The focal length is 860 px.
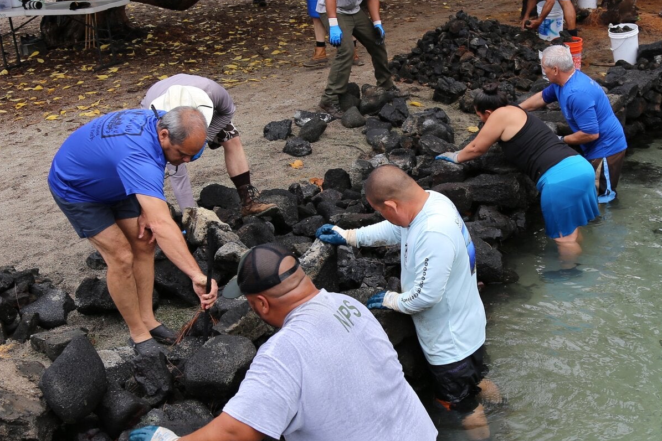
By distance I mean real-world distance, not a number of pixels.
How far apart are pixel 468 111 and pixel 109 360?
5.44 m

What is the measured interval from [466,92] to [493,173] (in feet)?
8.29

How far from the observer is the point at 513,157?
21.1 feet

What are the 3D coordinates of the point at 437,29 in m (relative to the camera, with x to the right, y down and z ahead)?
(1.43, -2.55, 11.41)

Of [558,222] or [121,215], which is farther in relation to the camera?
[558,222]

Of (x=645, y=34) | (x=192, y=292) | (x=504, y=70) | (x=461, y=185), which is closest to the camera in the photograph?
(x=192, y=292)

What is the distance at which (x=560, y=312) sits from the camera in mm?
5951

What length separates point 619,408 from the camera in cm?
489

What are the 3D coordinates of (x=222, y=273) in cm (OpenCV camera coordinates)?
(-68, 35, 569)

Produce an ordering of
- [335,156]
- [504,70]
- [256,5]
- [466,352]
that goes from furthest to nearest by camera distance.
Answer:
[256,5] → [504,70] → [335,156] → [466,352]

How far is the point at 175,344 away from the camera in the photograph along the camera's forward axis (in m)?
4.93

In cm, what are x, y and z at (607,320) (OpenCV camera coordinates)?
(192, 70, 577)

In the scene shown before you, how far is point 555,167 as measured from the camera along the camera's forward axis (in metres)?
6.23

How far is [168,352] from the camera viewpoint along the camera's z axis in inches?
188

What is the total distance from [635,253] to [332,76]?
3772 mm

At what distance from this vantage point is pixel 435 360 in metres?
4.63

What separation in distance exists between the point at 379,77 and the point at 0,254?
180 inches

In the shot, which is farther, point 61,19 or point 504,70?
point 61,19

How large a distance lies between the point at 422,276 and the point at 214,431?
145 cm

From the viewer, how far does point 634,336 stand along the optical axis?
18.2 feet

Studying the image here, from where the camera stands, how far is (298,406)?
320 centimetres

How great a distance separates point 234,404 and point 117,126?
209cm
